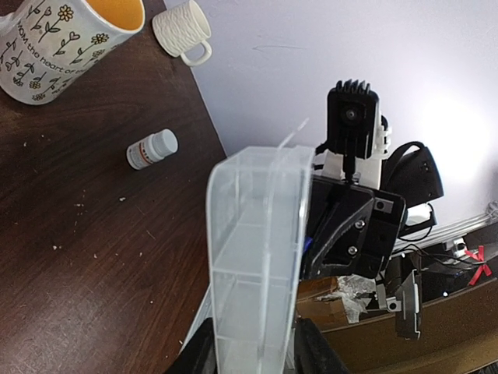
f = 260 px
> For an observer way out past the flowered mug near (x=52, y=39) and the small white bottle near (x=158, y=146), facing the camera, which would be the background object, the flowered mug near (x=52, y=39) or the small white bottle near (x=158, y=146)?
the flowered mug
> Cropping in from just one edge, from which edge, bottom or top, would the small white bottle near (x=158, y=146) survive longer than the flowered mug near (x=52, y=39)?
top
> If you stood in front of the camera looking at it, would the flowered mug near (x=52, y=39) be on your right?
yes
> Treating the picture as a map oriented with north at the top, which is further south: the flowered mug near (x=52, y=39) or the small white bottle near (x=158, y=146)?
the small white bottle
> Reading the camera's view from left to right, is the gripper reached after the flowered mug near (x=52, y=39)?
yes
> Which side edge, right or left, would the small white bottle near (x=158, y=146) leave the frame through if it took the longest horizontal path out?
right
